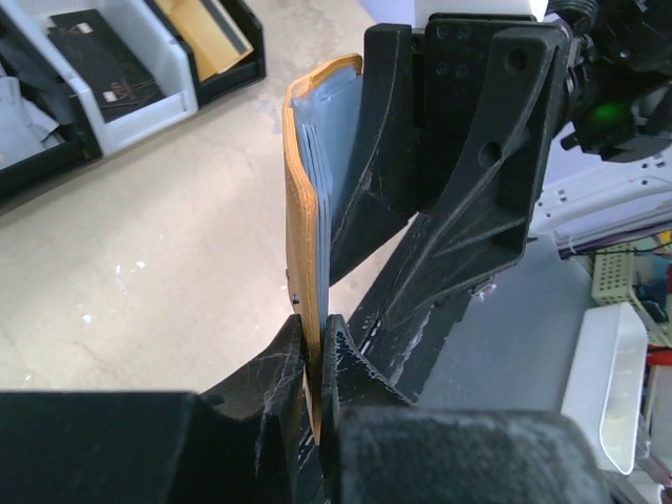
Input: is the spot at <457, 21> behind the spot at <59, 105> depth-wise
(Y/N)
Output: N
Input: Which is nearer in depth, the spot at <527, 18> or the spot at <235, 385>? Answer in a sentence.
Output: The spot at <235, 385> is the nearer one.
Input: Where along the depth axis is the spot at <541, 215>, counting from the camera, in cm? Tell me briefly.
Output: Looks like 53 centimetres.
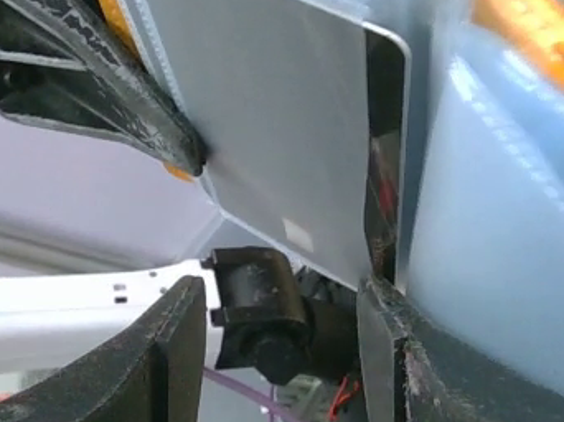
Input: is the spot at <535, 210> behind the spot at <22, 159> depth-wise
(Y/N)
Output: N
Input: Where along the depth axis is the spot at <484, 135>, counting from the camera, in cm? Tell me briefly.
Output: Looks like 7 centimetres.
